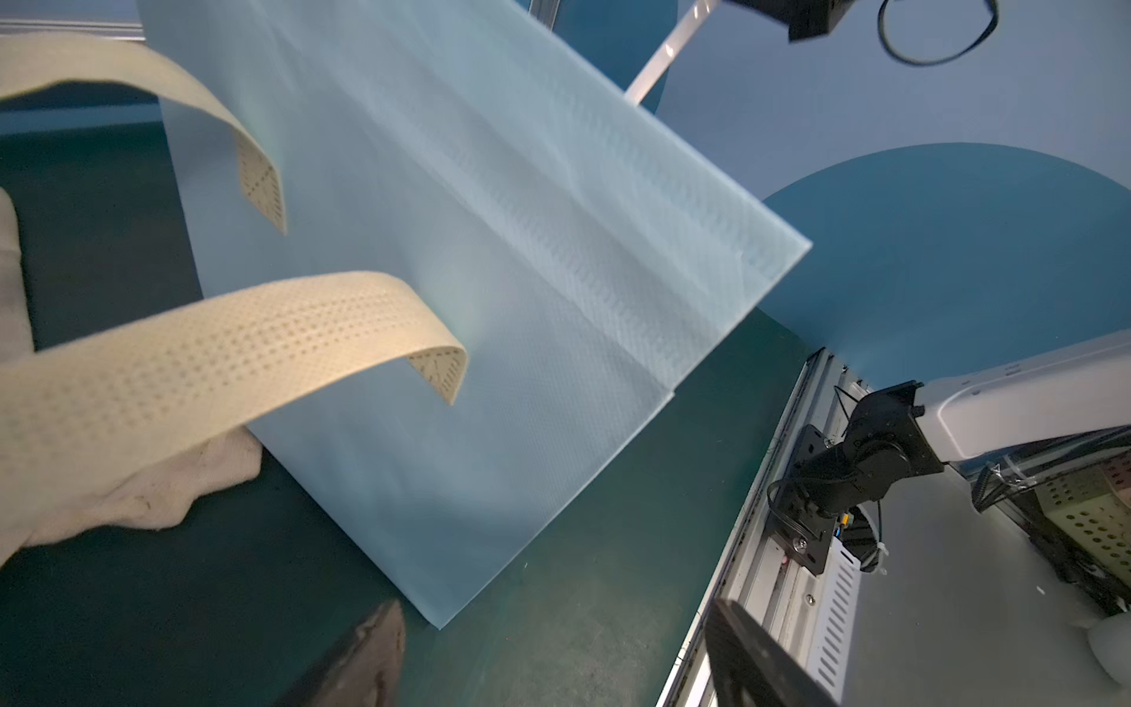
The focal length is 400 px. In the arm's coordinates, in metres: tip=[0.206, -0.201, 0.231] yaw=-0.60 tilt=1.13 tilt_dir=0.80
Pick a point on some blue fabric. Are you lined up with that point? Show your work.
Blue fabric: pixel (477, 170)
Spot straight below the gripper: (444, 659)
Offset right in the picture ≈ -0.038 m, ignoring height (the point only appears right of the landing spot because of the viewpoint)
Offset up in the picture ≈ 0.079 m
Picture right, in the arm's axes = (cos(yaw), sin(yaw)) = (cos(-0.60), sin(-0.60)) = (0.825, -0.565)
Picture up, in the arm's axes = (-sin(yaw), cos(yaw)) = (0.565, 0.825)
Move = offset right × picture right + offset up × picture up = -0.038 × (0.825, -0.565) + 0.079 × (0.565, 0.825) = (0.013, 0.087) m
Goal = tip + move = (0.206, -0.201) + (0.013, 0.087) = (0.219, -0.114) m
Length of the move = √(0.013² + 0.087²) = 0.088 m
Lined up (within 0.02 m)? 0.088 ≥ 0.02, so no
